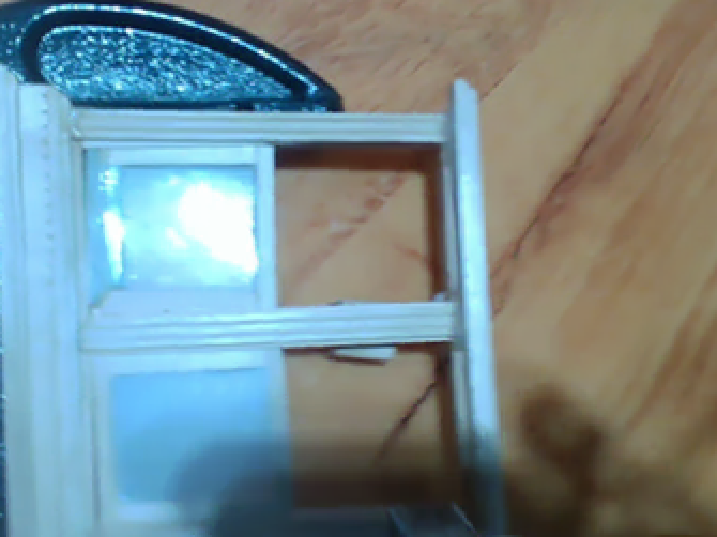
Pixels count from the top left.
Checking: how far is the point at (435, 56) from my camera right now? 34.5 centimetres
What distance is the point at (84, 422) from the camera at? 28.2 centimetres
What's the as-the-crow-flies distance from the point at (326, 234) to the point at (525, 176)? 7.4 centimetres
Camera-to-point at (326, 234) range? 33.1 centimetres
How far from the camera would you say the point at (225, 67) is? 31.1 centimetres
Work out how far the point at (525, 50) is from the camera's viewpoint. 35.3 centimetres
